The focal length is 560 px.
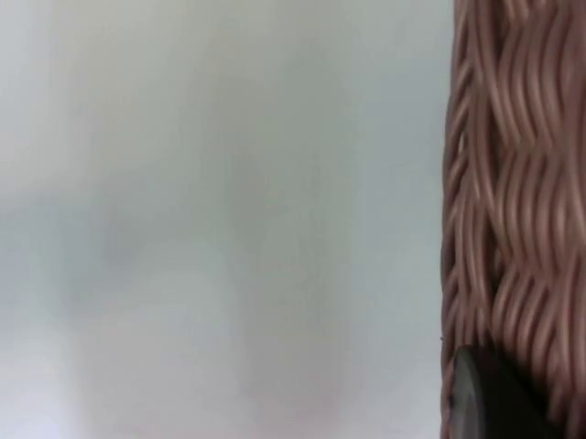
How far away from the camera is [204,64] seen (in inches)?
7.52

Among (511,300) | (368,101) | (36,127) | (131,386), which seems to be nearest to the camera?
(511,300)

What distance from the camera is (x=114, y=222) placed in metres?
0.179

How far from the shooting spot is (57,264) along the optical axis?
17.1 cm

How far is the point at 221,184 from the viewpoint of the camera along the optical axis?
0.197 metres

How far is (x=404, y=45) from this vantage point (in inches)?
9.42

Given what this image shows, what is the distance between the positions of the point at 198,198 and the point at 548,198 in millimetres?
119

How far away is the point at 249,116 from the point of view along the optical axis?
7.95 inches

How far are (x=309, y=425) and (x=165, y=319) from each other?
0.077 meters

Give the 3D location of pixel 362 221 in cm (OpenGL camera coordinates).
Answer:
(2.7, 0.3, -23.3)

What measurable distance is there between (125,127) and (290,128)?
62 mm

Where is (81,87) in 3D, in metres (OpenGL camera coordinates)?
(-0.064, 0.043, -0.170)

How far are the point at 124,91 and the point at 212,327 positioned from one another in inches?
3.34

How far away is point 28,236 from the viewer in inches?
6.52

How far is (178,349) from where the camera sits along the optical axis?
193 mm

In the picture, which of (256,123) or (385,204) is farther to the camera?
(385,204)

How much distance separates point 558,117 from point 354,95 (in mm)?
128

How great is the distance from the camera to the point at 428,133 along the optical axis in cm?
25.1

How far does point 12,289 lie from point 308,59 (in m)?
0.129

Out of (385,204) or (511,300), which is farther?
(385,204)

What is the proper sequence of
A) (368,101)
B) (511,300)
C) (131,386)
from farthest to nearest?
(368,101)
(131,386)
(511,300)

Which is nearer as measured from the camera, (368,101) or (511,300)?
(511,300)

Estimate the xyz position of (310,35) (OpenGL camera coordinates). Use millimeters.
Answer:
(5, 74, -213)
